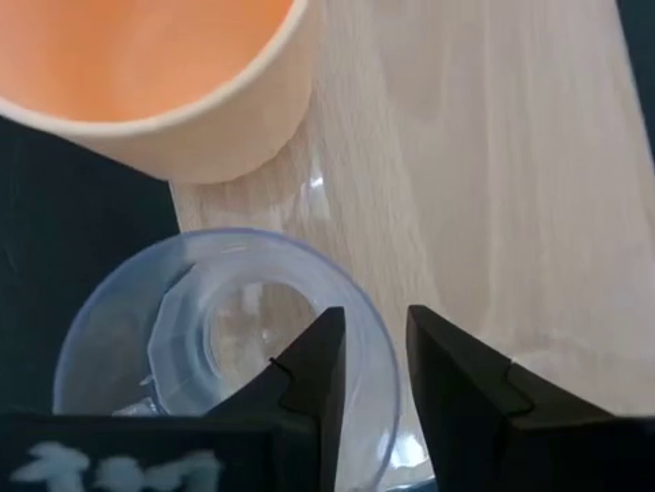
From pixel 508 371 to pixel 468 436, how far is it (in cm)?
1.2

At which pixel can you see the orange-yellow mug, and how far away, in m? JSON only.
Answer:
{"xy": [126, 70], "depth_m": 0.167}

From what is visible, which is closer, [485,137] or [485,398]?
[485,398]

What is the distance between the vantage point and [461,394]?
0.072 m

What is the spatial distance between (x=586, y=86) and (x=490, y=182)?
0.182 ft

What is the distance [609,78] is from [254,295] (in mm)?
167

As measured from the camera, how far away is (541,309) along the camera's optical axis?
0.177 m

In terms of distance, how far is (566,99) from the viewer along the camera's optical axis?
178 millimetres

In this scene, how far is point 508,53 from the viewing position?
177mm

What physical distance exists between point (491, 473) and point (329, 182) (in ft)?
0.417

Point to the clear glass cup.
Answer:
(194,342)

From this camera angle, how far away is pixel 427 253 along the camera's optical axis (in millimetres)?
175

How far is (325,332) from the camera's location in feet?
0.290

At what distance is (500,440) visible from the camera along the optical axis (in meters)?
0.059

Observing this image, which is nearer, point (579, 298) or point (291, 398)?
point (291, 398)

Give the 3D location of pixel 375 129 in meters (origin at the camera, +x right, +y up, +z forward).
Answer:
(0.019, 0.045, 0.175)

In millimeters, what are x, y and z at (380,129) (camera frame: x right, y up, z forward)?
(21, 45, 175)

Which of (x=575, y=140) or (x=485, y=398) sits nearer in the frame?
(x=485, y=398)

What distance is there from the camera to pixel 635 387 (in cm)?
17.7
